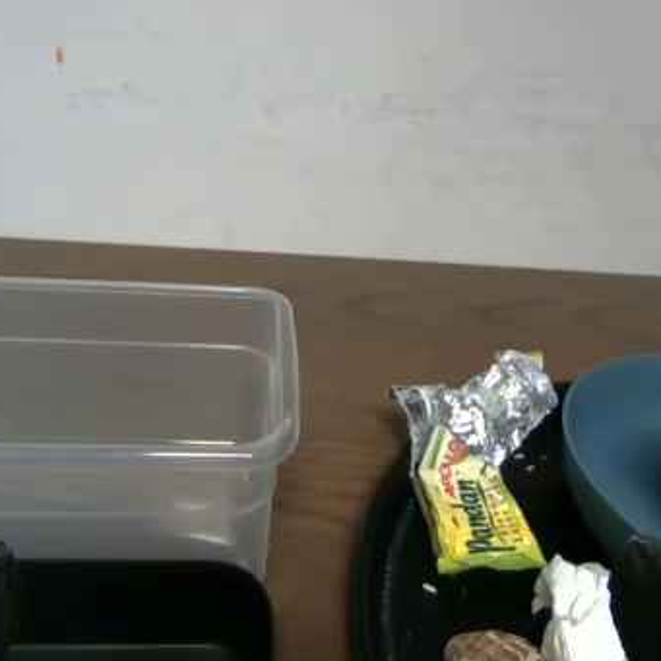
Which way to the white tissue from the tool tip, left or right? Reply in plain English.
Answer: The white tissue lies to the gripper's right.
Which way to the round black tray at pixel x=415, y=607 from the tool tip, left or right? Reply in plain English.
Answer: The round black tray at pixel x=415, y=607 lies to the gripper's right.
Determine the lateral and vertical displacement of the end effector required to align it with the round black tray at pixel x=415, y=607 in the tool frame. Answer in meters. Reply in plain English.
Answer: In the end effector's frame, pointing the fingers straight at the round black tray at pixel x=415, y=607 calls for a shift of 0.043 meters to the right and 0.152 meters down.
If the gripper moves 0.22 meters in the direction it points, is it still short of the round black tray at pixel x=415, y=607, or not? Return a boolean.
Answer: false
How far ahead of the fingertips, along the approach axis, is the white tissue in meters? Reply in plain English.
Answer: Ignoring sideways offset, the white tissue is ahead of the fingertips along the tool axis by 0.083 meters.
